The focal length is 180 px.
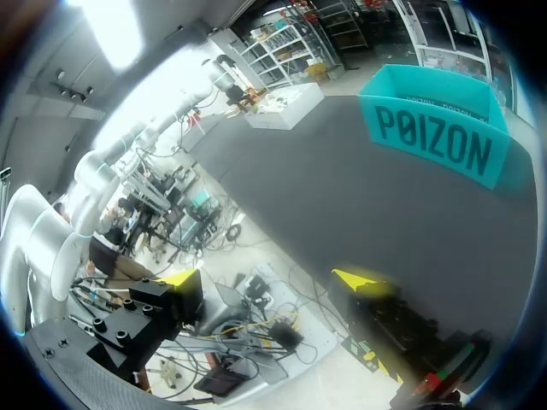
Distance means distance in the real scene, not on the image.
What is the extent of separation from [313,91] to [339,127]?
0.315 metres

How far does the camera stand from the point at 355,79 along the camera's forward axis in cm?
234.3

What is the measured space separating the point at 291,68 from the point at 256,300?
4.722 meters

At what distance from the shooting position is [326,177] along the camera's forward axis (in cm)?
48.3

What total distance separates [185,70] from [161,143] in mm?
2077

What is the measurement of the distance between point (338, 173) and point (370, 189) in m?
0.108

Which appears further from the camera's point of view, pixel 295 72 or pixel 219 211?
pixel 295 72

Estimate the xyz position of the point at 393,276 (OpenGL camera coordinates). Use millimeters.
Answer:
(229, -127, -253)

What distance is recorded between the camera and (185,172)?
395.4 centimetres

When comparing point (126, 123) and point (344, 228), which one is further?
point (126, 123)

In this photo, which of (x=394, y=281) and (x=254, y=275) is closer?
(x=394, y=281)

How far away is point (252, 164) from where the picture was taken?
2.496 ft

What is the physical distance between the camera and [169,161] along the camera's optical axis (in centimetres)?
412.5

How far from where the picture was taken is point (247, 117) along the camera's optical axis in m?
0.954

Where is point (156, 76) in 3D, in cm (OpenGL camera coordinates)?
(-279.4, 327.9, -297.9)

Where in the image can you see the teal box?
(436, 136)

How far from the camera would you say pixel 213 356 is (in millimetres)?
711

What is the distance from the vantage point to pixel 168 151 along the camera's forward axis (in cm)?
402.0
